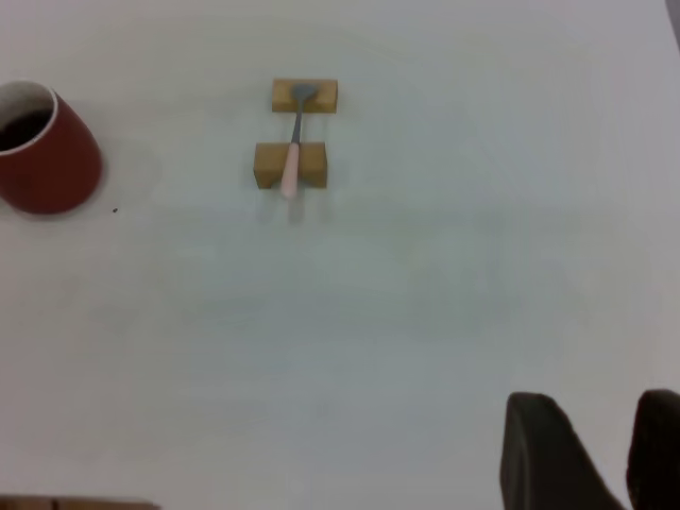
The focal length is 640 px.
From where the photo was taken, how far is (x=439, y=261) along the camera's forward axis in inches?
21.21

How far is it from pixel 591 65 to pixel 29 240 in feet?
1.809

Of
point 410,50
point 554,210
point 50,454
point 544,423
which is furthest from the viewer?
point 410,50

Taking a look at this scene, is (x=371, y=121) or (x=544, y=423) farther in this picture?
(x=371, y=121)

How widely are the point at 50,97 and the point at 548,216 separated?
434mm

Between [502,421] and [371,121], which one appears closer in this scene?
[502,421]

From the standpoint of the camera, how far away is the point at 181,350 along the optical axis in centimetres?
50.6

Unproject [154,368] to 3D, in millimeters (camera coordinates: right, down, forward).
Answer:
(-138, 83, 500)

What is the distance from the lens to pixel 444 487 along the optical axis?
45.1 cm

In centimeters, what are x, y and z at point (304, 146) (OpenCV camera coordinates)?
(-2.6, -10.1, 57.1)

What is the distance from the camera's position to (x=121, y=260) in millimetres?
547

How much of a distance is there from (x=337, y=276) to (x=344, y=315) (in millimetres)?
35

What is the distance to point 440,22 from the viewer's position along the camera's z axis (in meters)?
0.680

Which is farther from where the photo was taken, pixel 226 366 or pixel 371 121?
pixel 371 121

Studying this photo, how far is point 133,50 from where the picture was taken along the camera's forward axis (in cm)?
67.0

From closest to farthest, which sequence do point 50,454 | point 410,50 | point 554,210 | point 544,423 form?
1. point 544,423
2. point 50,454
3. point 554,210
4. point 410,50

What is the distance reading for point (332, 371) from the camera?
494 mm

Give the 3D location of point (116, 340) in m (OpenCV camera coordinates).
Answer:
(-0.171, 0.063, 0.512)

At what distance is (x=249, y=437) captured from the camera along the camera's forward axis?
0.471 meters

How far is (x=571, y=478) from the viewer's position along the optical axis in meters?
0.092

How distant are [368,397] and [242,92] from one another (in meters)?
0.331

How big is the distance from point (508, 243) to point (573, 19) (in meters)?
0.289

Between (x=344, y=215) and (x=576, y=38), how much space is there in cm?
31.8
